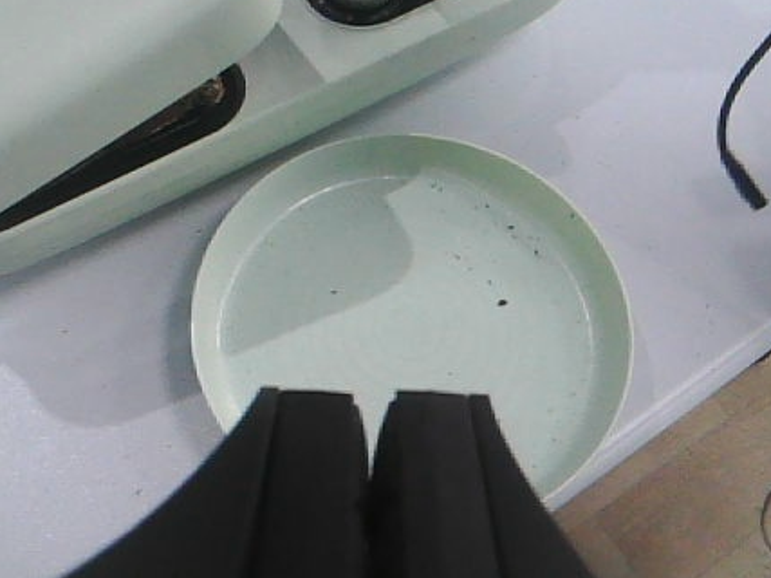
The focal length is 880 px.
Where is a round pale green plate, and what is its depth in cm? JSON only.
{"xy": [387, 266], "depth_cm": 39.9}
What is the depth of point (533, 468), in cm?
35.6
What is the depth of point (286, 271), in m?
0.39
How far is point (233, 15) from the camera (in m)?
0.31
